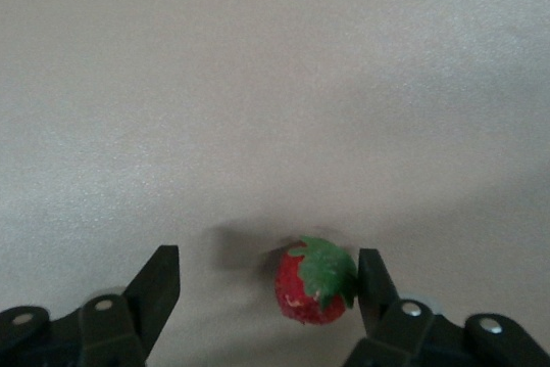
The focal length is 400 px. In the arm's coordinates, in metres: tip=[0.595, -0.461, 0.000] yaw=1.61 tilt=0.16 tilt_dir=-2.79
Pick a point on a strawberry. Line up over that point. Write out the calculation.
Strawberry: pixel (316, 272)
Where the gripper would land: (268, 273)
Offset right in the image ≈ 0.021 m
Offset up in the image ≈ 0.008 m
Image right, in the arm's axes = (cos(yaw), sin(yaw)) = (cos(1.61), sin(1.61)) = (-0.039, 0.999)
Image up, in the arm's axes = (-sin(yaw), cos(yaw)) = (-0.999, -0.039)
Move = offset right × image right + offset up × image up = 0.021 × (-0.039, 0.999) + 0.008 × (-0.999, -0.039) = (-0.009, 0.021) m
New position = tip + move = (0.595, -0.461) + (-0.009, 0.021) = (0.586, -0.440) m
Length of the move = √((-0.009)² + 0.021²) = 0.023 m
Lined up before moving (within 0.02 m)? 0.023 ≥ 0.02, so no
